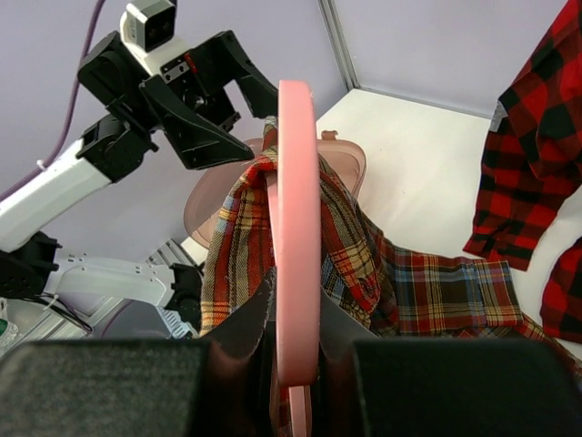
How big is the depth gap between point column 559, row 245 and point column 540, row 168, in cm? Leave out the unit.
13.4
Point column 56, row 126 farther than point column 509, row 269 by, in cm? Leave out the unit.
11.1
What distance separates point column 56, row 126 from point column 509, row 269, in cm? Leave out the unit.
88.7
